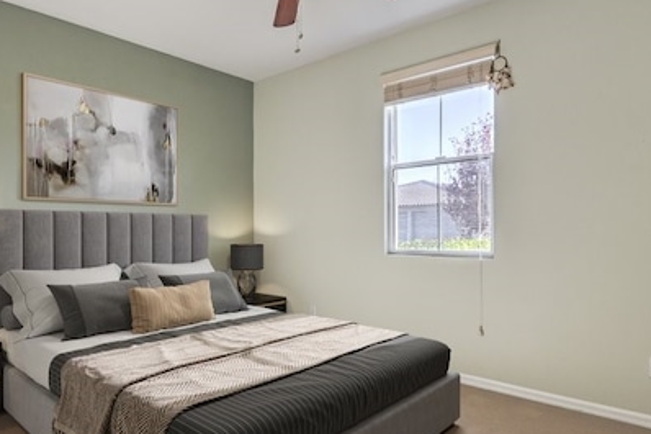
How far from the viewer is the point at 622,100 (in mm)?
3096

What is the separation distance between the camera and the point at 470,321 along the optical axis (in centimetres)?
370

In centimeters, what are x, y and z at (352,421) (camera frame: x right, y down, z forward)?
(11, 92, 211)

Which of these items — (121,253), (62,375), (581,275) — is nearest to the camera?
(62,375)

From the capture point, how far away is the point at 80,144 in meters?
3.74

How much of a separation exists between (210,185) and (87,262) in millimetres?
1537

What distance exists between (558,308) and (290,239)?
8.40ft

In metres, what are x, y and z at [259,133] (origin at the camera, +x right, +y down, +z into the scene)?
(-0.76, -0.92, 5.24)

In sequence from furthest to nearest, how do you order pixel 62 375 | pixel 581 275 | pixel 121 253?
pixel 121 253 → pixel 581 275 → pixel 62 375

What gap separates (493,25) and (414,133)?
97 centimetres

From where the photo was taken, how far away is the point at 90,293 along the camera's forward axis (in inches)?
114

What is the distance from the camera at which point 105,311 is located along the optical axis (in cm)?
286

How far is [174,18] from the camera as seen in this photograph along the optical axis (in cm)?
367

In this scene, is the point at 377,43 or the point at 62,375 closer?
the point at 62,375

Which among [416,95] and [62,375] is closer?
[62,375]

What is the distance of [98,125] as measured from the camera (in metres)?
3.85

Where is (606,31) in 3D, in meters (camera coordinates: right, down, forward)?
(1.76, -1.17, 3.17)

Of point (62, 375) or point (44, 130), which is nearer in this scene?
point (62, 375)

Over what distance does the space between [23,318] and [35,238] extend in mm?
667

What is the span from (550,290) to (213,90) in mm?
3596

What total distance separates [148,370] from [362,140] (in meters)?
2.88

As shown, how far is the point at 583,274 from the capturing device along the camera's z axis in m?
3.22

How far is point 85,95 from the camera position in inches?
148
